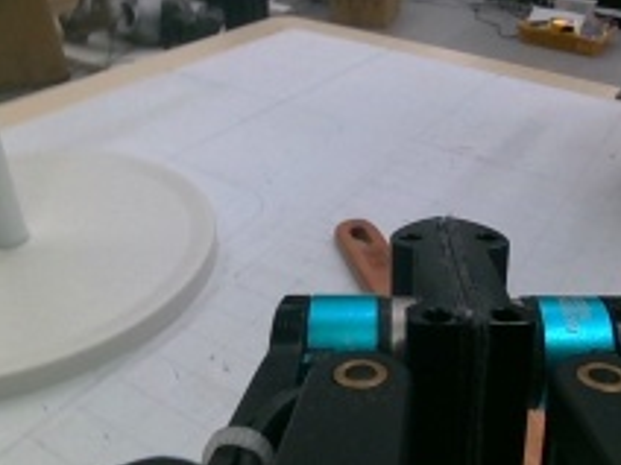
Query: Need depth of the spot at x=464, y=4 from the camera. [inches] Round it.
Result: 137 in.
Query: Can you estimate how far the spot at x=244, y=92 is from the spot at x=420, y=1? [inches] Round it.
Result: 126 in.
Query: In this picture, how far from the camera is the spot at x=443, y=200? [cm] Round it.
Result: 41 cm.
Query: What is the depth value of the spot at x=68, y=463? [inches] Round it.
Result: 10 in.
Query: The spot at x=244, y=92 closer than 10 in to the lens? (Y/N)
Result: N.
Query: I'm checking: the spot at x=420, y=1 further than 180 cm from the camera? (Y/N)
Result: Y.
